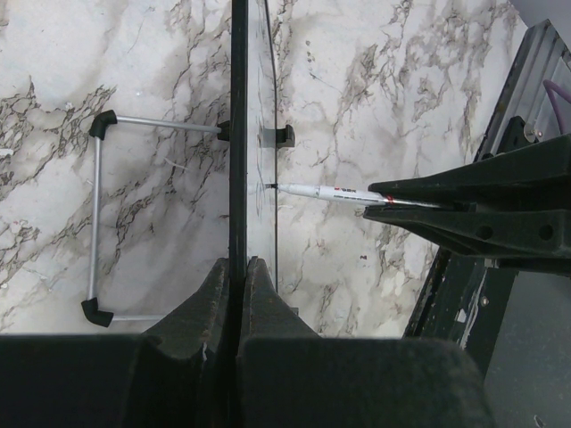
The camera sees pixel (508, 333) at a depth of 525 millimeters.
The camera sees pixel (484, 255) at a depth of 255 millimeters.
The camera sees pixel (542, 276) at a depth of 581 millimeters.
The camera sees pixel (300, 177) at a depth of 378 millimeters.
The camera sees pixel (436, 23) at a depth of 524 millimeters.
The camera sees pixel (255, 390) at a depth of 32 millimeters.
